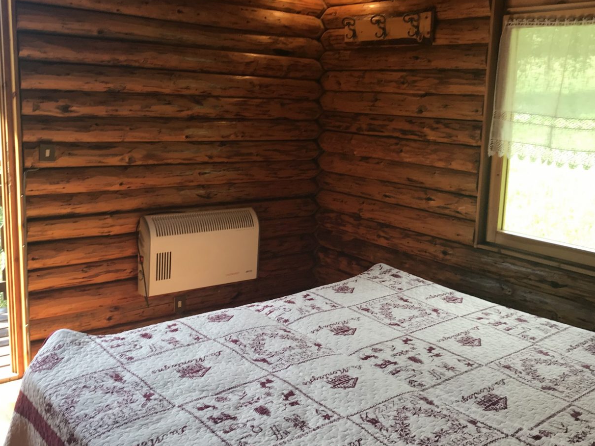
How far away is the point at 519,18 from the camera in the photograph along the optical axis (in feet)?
9.89

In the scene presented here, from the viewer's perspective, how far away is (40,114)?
3097 millimetres

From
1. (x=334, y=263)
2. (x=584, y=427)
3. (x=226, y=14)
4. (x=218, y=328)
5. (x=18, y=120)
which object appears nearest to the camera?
(x=584, y=427)

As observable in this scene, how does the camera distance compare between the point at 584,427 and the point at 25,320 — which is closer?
the point at 584,427

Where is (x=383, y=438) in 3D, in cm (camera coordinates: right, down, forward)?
(25, 63, 179)

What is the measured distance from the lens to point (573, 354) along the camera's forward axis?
7.97 feet

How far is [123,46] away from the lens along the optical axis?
3289mm

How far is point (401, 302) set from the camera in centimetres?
297

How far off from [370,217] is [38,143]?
2.04 meters

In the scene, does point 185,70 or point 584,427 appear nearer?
point 584,427

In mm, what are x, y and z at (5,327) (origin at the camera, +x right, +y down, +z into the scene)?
(-1973, 710, 4088)

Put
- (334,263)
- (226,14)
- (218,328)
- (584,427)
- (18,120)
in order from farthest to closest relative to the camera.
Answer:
(334,263) → (226,14) → (18,120) → (218,328) → (584,427)

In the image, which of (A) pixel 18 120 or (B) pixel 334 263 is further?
(B) pixel 334 263

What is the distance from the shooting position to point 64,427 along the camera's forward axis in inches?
73.2

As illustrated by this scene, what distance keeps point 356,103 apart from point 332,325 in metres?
1.82

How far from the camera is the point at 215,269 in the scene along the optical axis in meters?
3.76

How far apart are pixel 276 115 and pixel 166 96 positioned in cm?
81

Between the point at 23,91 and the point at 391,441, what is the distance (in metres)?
2.44

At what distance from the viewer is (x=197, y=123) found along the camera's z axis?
367cm

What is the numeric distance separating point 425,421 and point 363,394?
0.77 feet

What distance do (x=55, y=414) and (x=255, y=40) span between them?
264cm

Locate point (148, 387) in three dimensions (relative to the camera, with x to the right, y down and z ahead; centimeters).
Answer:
(-50, 55, 202)

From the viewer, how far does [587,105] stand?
2.79 m
